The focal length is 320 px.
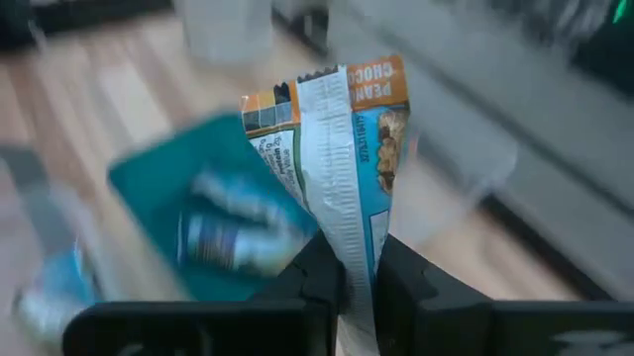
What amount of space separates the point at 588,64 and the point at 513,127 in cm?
89.4

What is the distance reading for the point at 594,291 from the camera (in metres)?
0.302

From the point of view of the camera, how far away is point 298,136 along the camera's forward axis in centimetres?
7.8

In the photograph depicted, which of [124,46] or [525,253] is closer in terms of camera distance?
[525,253]

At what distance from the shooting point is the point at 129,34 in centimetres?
47.4

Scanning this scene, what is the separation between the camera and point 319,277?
0.068 meters

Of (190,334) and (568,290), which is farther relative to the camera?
(568,290)

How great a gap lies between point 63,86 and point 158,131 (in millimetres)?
148

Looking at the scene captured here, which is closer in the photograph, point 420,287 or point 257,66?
point 420,287

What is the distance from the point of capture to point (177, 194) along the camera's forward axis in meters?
0.305

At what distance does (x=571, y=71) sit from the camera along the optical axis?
216.3 centimetres

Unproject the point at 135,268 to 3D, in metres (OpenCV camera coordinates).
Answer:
(-0.158, 0.076, 0.275)

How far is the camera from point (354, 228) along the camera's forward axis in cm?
7.8

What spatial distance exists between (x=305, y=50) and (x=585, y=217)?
1626mm

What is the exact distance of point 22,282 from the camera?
258 millimetres

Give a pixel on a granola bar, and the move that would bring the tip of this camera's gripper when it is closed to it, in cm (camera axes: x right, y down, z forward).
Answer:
(337, 148), offset (-0.6, -2.6, -3.3)

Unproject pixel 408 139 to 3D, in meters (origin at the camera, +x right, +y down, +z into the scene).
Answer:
(0.102, -0.046, 0.369)

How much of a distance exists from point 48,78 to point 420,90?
45.2 cm
